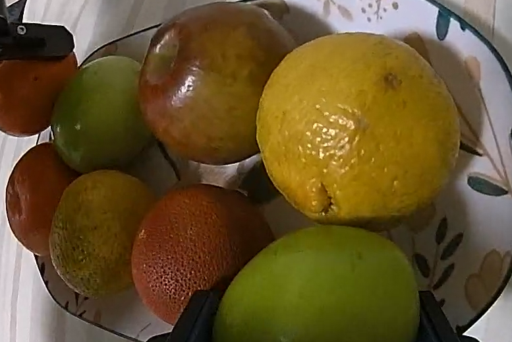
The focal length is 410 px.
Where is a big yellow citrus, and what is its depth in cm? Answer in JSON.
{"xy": [357, 129], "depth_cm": 10.0}
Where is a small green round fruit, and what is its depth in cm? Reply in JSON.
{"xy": [100, 112], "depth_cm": 16.4}
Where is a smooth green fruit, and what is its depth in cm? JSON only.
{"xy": [314, 323], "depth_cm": 8.7}
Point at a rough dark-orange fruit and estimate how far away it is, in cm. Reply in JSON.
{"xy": [196, 247], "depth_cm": 12.7}
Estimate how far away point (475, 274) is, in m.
0.122
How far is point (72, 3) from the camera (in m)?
0.293
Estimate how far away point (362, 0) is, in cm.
15.0
